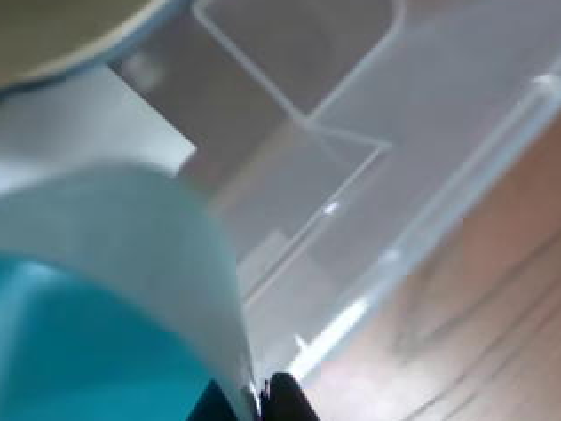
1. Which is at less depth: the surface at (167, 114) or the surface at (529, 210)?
the surface at (167, 114)
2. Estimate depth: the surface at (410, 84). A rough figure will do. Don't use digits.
twenty-seven centimetres
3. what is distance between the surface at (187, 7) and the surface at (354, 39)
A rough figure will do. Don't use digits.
eight centimetres
